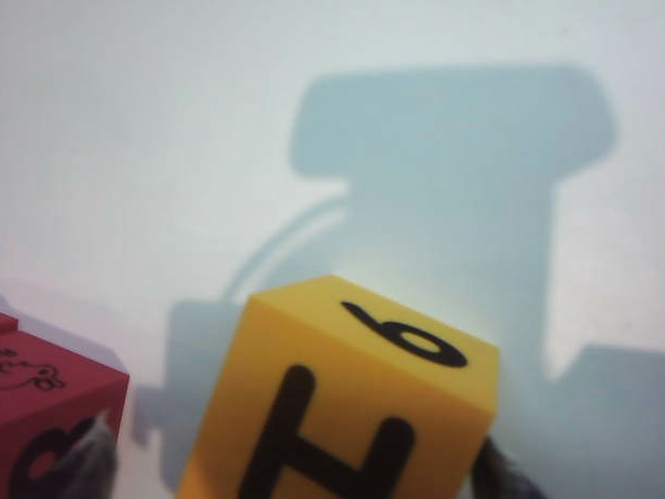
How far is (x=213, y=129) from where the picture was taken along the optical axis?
0.482 ft

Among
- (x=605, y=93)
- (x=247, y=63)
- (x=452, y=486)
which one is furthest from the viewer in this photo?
(x=247, y=63)

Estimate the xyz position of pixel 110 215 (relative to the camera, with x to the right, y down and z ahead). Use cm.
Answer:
(-7.1, -1.1, 15.9)

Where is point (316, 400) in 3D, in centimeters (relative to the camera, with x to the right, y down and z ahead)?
(-0.3, 2.6, 8.5)

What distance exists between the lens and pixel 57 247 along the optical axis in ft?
0.544

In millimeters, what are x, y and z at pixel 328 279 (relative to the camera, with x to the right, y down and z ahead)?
(-1, 8, 128)

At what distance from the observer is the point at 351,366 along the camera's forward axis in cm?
8.3

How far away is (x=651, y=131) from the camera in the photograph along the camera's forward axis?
11.4cm

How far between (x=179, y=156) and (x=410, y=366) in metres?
0.103

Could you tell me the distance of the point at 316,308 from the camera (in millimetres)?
96

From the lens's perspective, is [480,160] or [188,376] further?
[188,376]

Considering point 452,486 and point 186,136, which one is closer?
point 452,486

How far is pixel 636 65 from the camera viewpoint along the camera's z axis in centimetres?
11.4

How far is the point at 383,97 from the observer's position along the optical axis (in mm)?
132

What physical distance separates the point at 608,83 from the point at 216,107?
0.342 feet

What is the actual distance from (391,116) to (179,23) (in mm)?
72

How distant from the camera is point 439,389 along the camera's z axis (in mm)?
79

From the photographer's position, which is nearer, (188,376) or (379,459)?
(379,459)

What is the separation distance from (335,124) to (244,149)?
2.8 centimetres

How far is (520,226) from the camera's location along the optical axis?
12.3 cm

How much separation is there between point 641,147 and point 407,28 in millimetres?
64

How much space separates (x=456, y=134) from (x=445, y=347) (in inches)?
2.19

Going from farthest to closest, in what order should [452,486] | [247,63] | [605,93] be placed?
[247,63] → [605,93] → [452,486]
